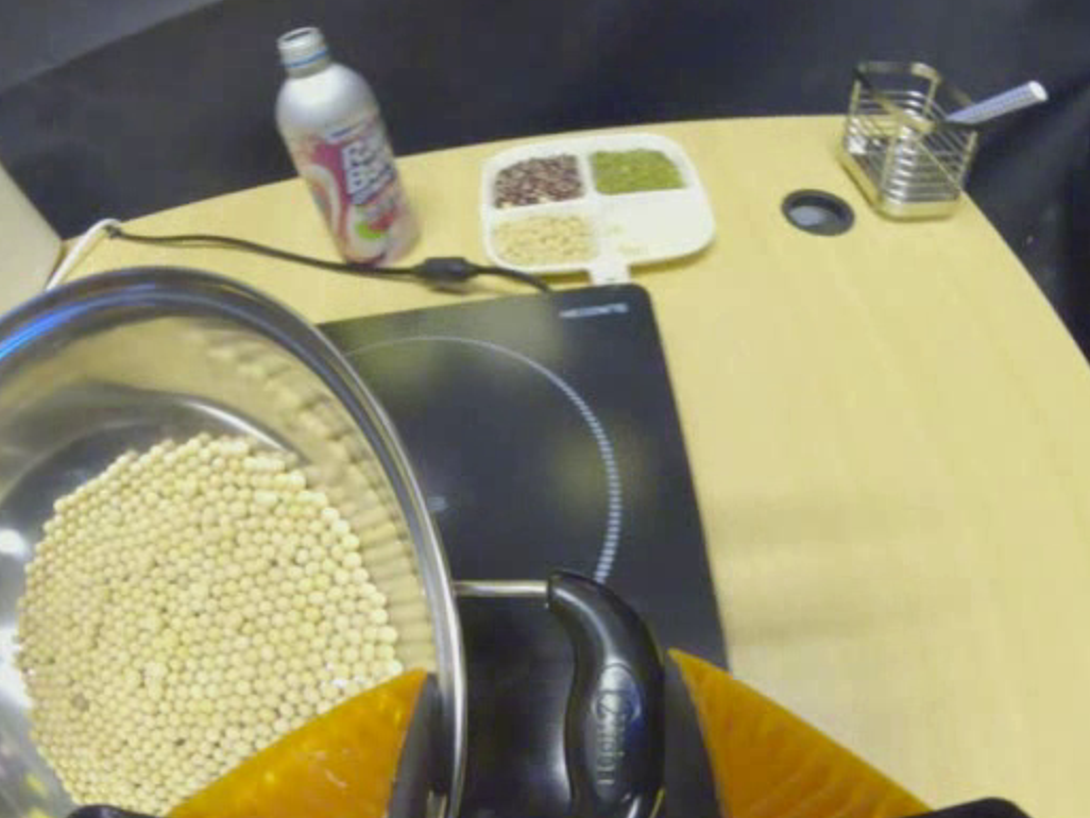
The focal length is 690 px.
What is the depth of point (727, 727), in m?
0.105
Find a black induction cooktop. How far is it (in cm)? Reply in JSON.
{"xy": [523, 383], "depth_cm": 34.1}
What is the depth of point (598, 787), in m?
0.121
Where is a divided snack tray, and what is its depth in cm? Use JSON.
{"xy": [657, 224], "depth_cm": 45.1}
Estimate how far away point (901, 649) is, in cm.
26.9
